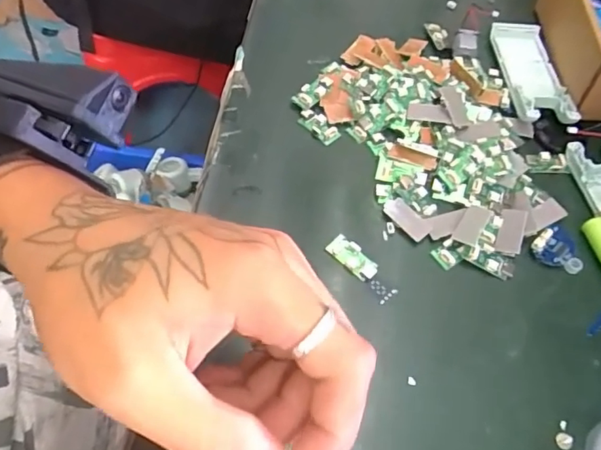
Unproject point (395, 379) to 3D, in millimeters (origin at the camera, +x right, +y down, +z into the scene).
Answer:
(51, 82, 286)

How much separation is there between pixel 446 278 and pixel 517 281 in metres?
0.042

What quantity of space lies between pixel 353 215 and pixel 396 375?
0.331ft

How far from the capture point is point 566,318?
307 mm

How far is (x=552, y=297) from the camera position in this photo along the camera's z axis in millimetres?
315

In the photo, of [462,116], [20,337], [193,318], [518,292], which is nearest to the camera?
[193,318]

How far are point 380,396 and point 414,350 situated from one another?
0.032 meters

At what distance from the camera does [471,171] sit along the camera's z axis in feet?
1.118

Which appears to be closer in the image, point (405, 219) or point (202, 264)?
point (202, 264)

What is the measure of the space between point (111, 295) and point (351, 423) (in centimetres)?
9.0

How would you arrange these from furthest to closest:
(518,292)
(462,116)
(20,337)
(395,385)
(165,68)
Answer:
(165,68) > (20,337) > (462,116) > (518,292) > (395,385)

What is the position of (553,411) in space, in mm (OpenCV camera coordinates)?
(133, 97, 281)

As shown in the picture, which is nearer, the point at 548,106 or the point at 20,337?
the point at 548,106

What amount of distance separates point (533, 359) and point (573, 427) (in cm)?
3.8

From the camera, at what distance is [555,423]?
0.278 m

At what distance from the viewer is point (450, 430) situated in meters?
0.274

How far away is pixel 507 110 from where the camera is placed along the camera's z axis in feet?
1.253

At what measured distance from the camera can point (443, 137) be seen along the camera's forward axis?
0.358 meters

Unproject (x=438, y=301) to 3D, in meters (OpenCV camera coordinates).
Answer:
(0.080, 0.044, 0.310)

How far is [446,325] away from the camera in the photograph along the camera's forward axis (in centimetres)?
30.2

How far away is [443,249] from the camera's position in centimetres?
32.6

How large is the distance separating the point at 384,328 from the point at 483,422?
69 millimetres

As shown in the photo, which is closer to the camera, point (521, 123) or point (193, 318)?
point (193, 318)
